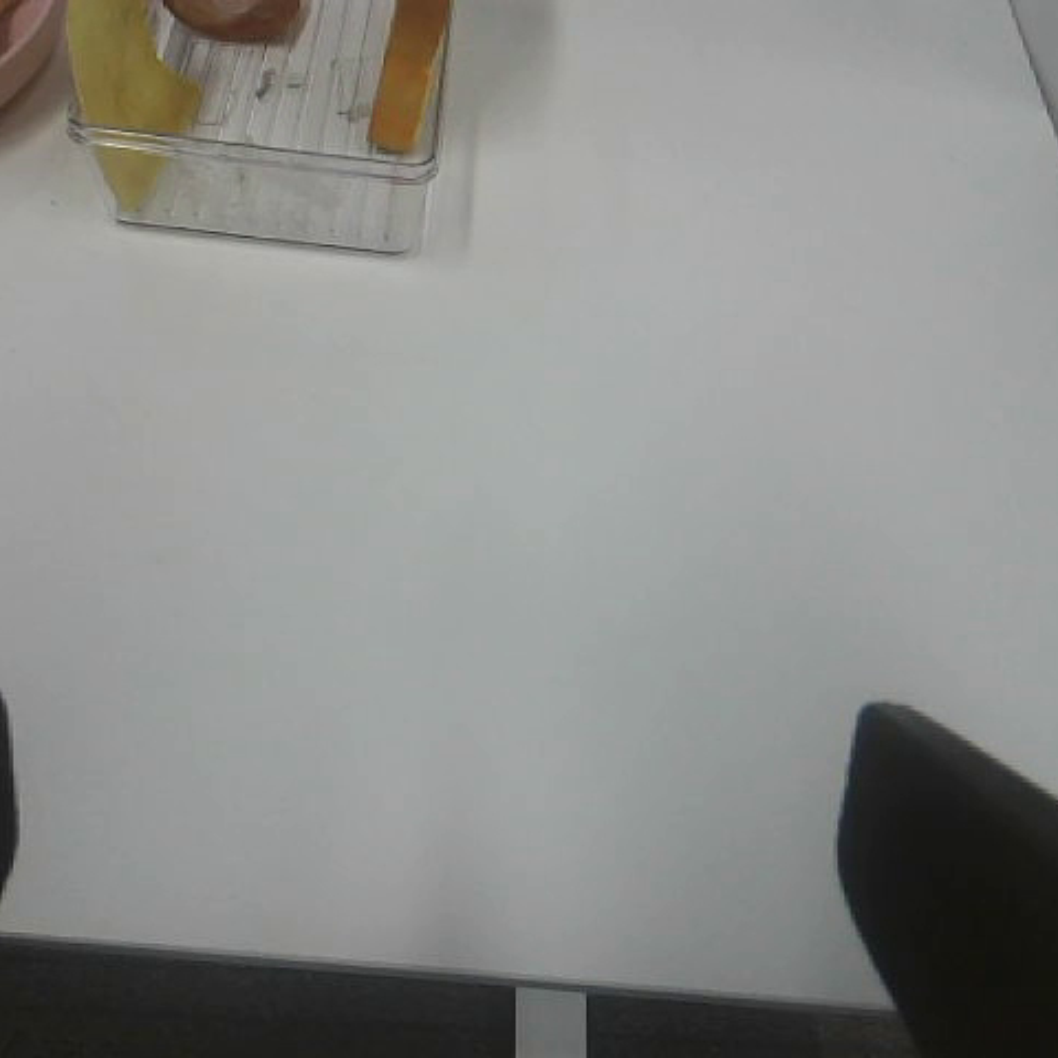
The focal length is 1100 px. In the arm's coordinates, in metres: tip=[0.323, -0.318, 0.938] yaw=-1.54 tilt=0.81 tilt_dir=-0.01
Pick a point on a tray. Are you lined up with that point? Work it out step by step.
Tray: at (263, 186)
Going straight down, the gripper lands at: (391, 926)
Error right in the image ≈ -0.049 m
Error up in the image ≈ 0.250 m
Image right, in the arm's axes = (cos(yaw), sin(yaw)) = (cos(-1.54), sin(-1.54)) = (0.031, -1.000)
Image up, in the arm's axes = (-sin(yaw), cos(yaw)) = (1.000, 0.031)
Move = error right × image right + error up × image up = -0.049 × (0.031, -1.000) + 0.250 × (1.000, 0.031) = (0.248, 0.057) m
Target = tip + move = (0.323, -0.318) + (0.248, 0.057) = (0.571, -0.261) m
Distance to move = √(0.248² + 0.057²) = 0.254 m
Lined up (within 0.02 m)? 0.254 ≥ 0.02, so no
